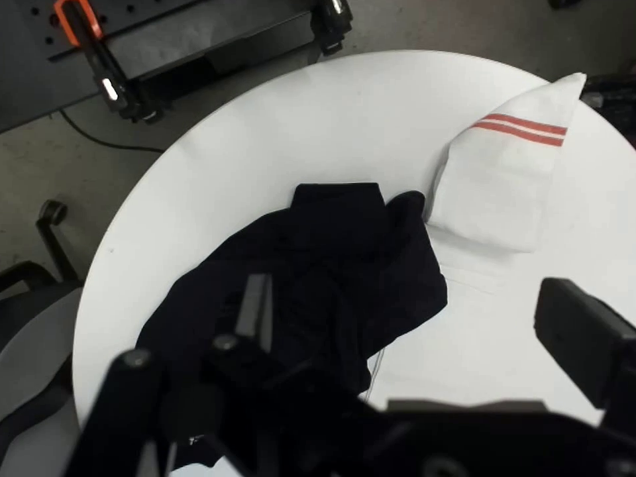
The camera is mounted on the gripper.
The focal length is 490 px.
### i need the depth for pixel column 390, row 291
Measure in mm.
630

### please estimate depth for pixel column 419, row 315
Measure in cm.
64.3

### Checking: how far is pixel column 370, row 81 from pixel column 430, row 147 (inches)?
4.5

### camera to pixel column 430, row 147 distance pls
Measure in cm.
62.8

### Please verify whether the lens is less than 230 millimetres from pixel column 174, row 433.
Yes.

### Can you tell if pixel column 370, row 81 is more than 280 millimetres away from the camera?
Yes.

